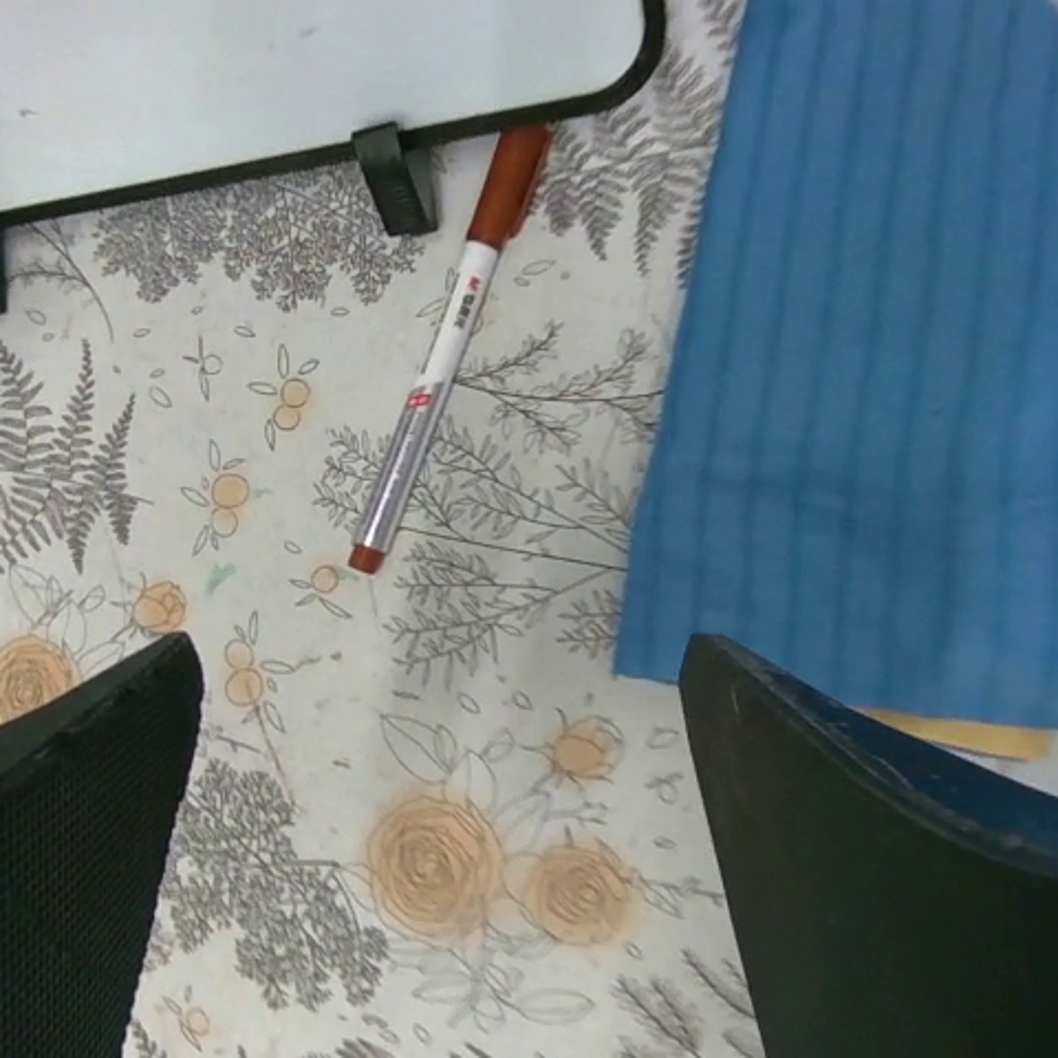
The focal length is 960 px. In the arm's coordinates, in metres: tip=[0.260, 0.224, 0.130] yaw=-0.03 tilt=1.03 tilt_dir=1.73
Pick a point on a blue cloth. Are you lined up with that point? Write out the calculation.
Blue cloth: at (1008, 329)
Going straight down, the gripper lands at: (581, 658)
Offset right in the image: about 0.108 m
Offset up in the image: about 0.077 m
Image right, in the arm's axes = (cos(yaw), sin(yaw)) = (cos(-0.03), sin(-0.03)) = (1.000, -0.030)
Image up, in the arm's axes = (-sin(yaw), cos(yaw)) = (0.030, 1.000)
Move = offset right * image right + offset up * image up = 0.108 * (1.000, -0.030) + 0.077 * (0.030, 1.000) = (0.110, 0.074) m
New position = tip + move = (0.260, 0.224) + (0.110, 0.074) = (0.370, 0.298) m
Length of the move = sqrt(0.110^2 + 0.074^2) = 0.133 m
Lined up (within 0.02 m)? 0.133 >= 0.02, so no
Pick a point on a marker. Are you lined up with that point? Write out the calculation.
Marker: at (514, 166)
Going straight down, the gripper lands at: (581, 658)
Offset right in the image: about -0.014 m
Offset up in the image: about 0.139 m
Image right, in the arm's axes = (cos(yaw), sin(yaw)) = (cos(-0.03), sin(-0.03)) = (1.000, -0.030)
Image up, in the arm's axes = (-sin(yaw), cos(yaw)) = (0.030, 1.000)
Move = offset right * image right + offset up * image up = -0.014 * (1.000, -0.030) + 0.139 * (0.030, 1.000) = (-0.010, 0.139) m
New position = tip + move = (0.260, 0.224) + (-0.010, 0.139) = (0.250, 0.363) m
Length of the move = sqrt((-0.010)^2 + 0.139^2) = 0.139 m
Lined up (within 0.02 m)? 0.139 >= 0.02, so no
